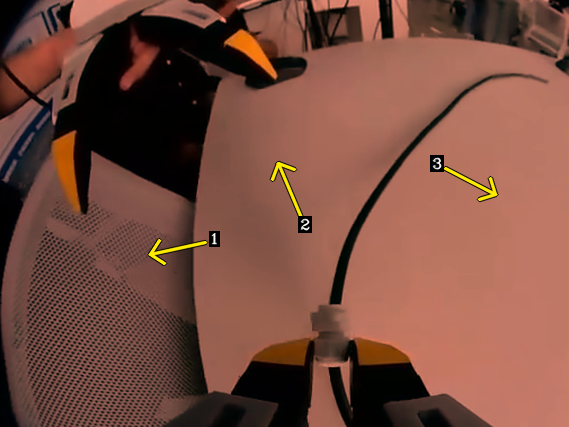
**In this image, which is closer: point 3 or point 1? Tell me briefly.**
That's point 3.

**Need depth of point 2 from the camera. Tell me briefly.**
Estimated at 0.232 metres.

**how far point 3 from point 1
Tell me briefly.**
Best guess: 0.328 metres.

